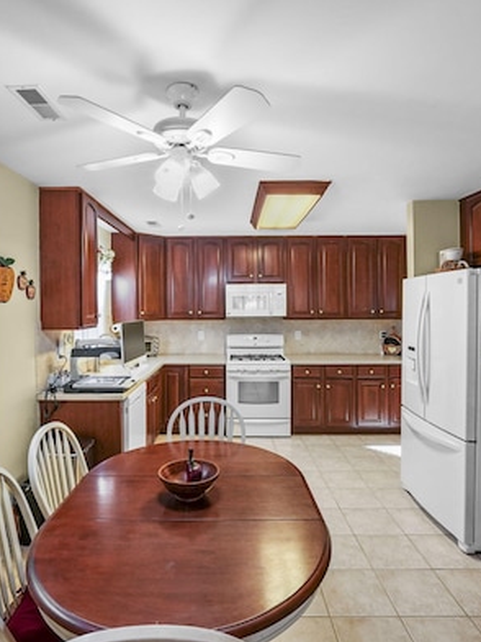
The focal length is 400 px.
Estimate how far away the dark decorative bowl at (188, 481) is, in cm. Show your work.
Edge pixels: (157, 475), (219, 475)
Real size ≈ 23.3 cm
Size in pixels = 219 − 157 = 62 px
Distance from the camera = focal length × real size / size in pixels = 400 × 23.3 / 62 = 150.3 cm
